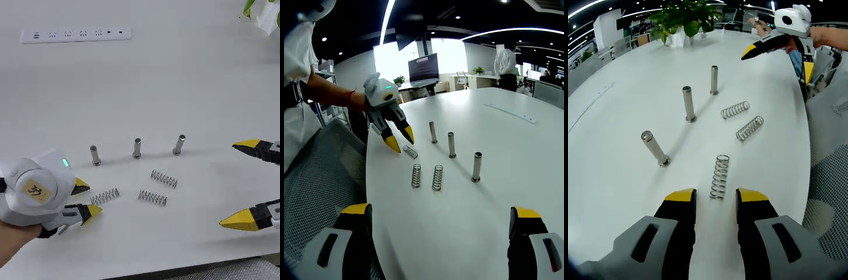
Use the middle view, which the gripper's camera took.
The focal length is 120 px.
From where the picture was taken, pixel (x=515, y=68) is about 1.267 m away.
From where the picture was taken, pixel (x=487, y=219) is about 0.131 m away.
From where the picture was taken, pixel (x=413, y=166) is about 0.267 m away.
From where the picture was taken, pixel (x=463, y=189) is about 0.190 m away.
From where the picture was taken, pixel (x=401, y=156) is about 0.306 m away.
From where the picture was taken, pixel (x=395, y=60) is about 3.500 m away.
